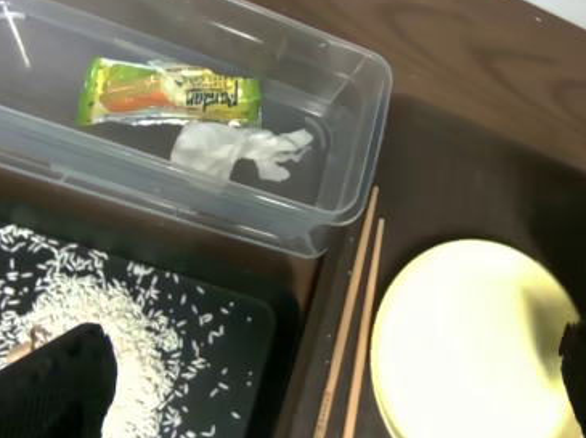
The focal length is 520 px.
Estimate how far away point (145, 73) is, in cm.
40.9
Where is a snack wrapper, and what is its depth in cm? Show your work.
Location: (164, 92)
Edges: (84, 91), (259, 93)
Span in pixels = sqrt((259 - 84)^2 + (93 - 91)^2) = 175 px
Real span: about 13.1 cm
Distance from the camera = focal length * real span / span in pixels = 520 * 13.1 / 175 = 38.9 cm
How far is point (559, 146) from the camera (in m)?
0.533
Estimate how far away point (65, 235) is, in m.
0.365
